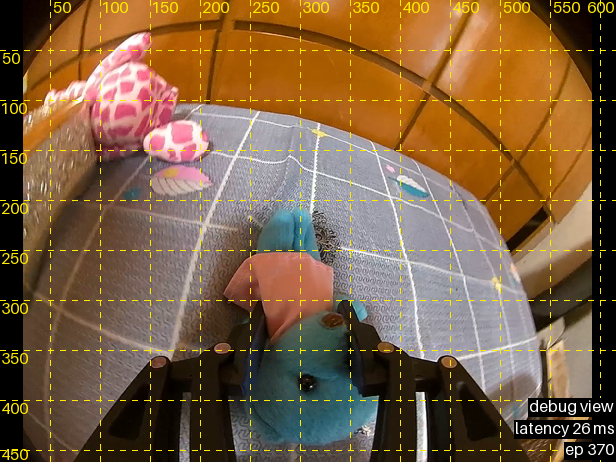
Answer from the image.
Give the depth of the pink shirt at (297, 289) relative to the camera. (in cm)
Around 11.4 centimetres.
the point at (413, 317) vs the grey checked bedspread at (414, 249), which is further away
The grey checked bedspread at (414, 249).
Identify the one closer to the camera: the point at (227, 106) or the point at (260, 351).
The point at (260, 351).
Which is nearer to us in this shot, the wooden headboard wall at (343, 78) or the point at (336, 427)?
The point at (336, 427).
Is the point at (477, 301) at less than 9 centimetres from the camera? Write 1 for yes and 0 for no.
0
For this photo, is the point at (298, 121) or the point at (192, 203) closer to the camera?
The point at (192, 203).
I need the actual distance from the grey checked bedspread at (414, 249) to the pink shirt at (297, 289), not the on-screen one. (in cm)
Around 16.6 centimetres.
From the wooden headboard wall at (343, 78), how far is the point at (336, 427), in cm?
Around 43.4 centimetres.
